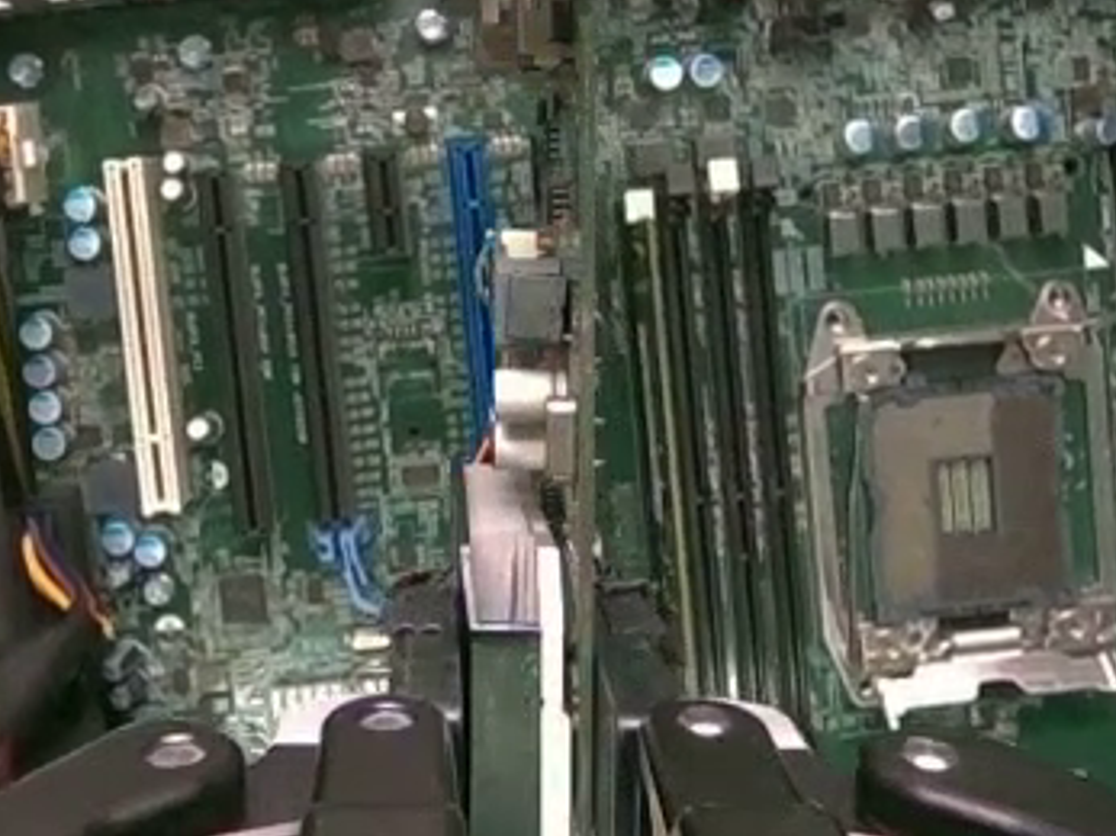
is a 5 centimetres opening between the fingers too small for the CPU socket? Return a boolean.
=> true
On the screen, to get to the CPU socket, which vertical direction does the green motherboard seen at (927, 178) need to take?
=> down
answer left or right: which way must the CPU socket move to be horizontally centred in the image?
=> left
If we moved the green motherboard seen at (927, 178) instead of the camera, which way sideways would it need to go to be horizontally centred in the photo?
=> left
